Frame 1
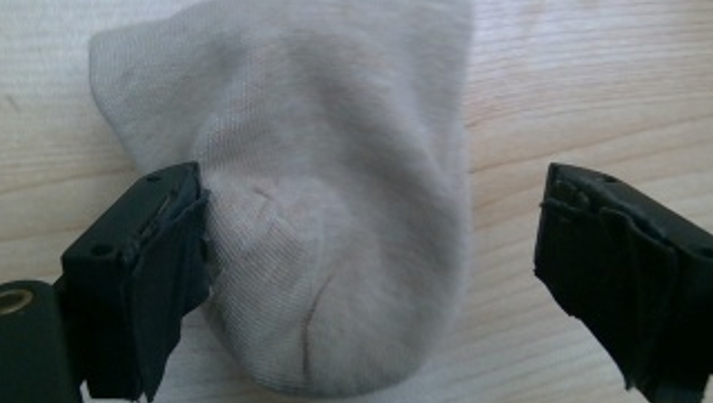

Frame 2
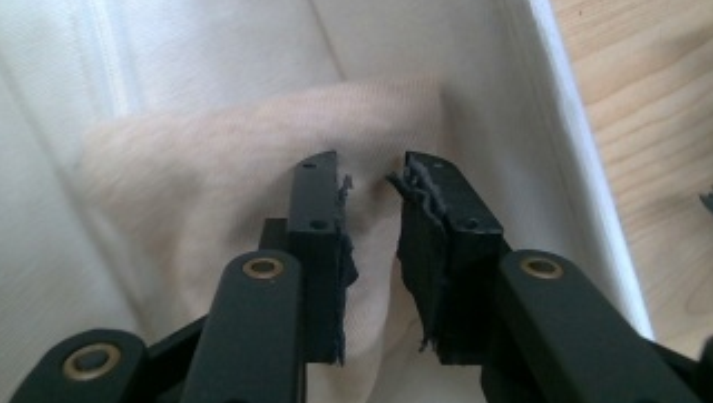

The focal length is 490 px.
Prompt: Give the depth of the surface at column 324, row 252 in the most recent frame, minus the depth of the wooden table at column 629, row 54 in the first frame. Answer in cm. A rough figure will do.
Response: -7 cm

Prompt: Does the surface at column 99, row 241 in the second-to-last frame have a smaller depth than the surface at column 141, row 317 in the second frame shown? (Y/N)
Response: Y

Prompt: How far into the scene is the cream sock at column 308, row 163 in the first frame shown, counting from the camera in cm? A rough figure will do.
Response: 9 cm

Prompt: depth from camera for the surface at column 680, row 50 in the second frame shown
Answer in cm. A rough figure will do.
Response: 22 cm

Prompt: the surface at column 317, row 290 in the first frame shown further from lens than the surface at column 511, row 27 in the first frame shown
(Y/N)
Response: N

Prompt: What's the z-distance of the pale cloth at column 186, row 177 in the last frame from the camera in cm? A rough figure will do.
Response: 12 cm

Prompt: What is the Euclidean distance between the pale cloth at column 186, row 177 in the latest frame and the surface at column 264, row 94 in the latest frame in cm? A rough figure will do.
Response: 5 cm

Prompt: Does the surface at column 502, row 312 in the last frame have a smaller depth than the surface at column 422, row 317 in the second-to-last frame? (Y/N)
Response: Y

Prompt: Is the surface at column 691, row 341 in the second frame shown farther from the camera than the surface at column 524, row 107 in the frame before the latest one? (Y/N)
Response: Y

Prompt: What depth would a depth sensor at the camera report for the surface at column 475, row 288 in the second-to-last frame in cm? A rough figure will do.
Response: 15 cm

